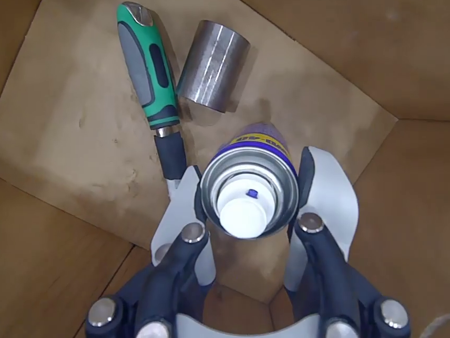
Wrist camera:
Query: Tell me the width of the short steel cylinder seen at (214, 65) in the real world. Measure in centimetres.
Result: That'd be about 3.9 cm.
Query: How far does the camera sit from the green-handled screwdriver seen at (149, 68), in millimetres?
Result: It's roughly 180 mm from the lens.
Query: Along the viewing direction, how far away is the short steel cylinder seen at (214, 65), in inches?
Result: The short steel cylinder seen at (214, 65) sits about 7.1 in away.
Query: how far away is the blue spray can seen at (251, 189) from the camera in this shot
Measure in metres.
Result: That's 0.097 m.
